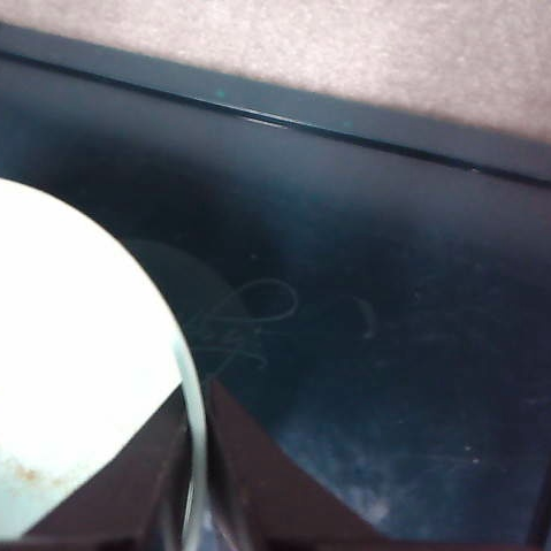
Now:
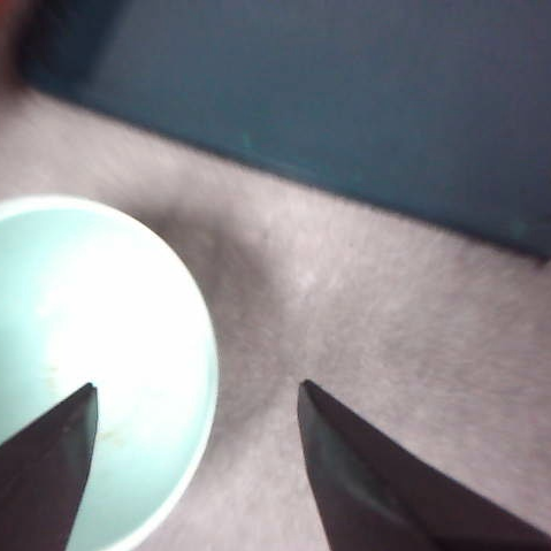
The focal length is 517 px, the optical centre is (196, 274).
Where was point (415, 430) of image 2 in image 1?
out of view
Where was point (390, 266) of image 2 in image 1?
out of view
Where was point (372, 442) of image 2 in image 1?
on the gripper
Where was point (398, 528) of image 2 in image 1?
on the gripper
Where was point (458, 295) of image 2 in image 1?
out of view
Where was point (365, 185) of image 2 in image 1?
out of view
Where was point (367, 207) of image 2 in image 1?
out of view
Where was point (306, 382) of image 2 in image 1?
on the gripper
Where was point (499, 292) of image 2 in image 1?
out of view
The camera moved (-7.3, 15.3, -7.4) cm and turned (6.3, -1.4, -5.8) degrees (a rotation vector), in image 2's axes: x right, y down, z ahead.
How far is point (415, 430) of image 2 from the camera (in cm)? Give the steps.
In image 1: out of view, so can't triangulate
Depth: about 19.2 cm
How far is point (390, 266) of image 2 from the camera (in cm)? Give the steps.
In image 1: out of view, so can't triangulate
Depth: about 20.5 cm
